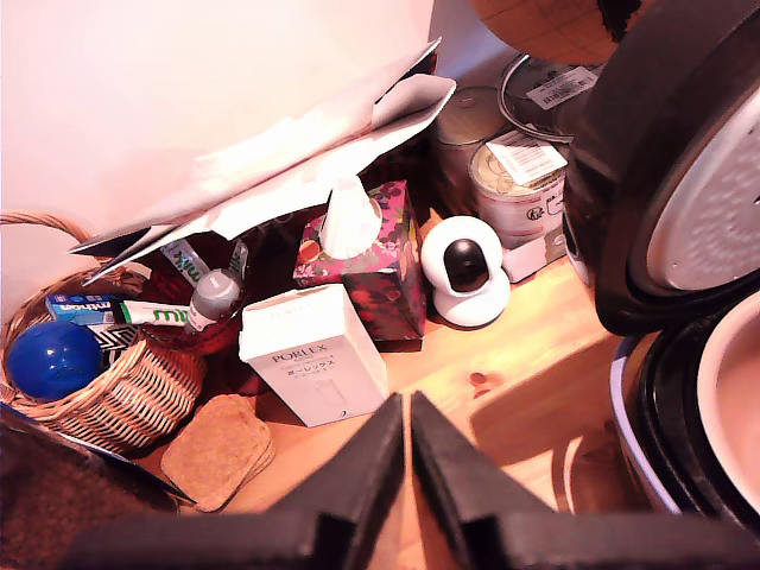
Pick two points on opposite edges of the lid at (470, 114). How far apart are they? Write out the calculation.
Actual span ≈ 7.8 cm
Endpoints: (436, 126), (497, 106)
Apparent span = √((497 - 436)² + (126 - 106)²) = 64 px
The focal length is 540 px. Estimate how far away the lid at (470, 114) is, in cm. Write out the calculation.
Depth = focal length · actual span / apparent span = 540 · 7.8 / 64 = 65.8 cm
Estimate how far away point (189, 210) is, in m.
0.548
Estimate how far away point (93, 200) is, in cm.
66.8
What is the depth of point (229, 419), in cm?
61.3
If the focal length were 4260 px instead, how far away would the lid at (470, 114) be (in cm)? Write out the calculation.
Depth = focal length · actual span / apparent span = 4260 · 7.8 / 64 = 519.2 cm
